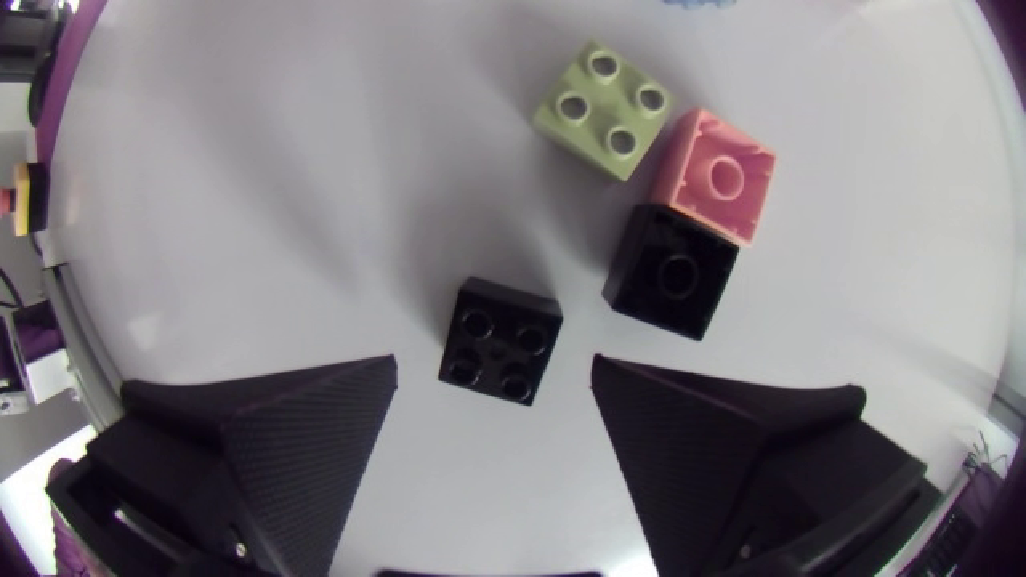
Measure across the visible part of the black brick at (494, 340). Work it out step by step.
Physical size ≈ 3.2 cm
Opposite edges: (449, 327), (551, 357)
Apparent size = √((551 − 449)² + (357 − 327)²) = 106 px
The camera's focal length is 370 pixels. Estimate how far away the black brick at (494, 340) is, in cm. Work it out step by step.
Depth = focal length × physical size ÷ apparent size = 370 × 3.2 ÷ 106 = 11.2 cm
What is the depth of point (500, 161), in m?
0.116
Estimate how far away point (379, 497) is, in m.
0.147
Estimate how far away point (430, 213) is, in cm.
12.1
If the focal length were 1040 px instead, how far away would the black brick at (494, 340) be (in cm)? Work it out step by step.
Depth = focal length × physical size ÷ apparent size = 1040 × 3.2 ÷ 106 = 31.4 cm
